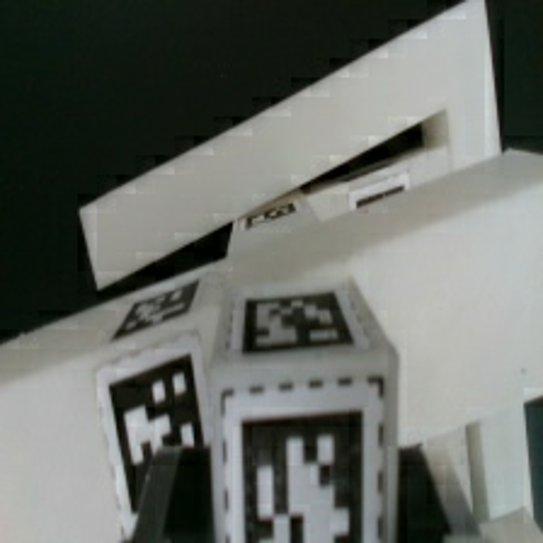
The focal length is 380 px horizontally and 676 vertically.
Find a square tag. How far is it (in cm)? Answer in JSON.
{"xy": [304, 464], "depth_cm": 6.6}
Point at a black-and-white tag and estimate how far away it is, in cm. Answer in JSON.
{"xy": [175, 301], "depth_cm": 10.4}
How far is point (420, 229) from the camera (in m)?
0.096
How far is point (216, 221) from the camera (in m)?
0.162
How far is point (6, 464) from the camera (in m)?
0.093
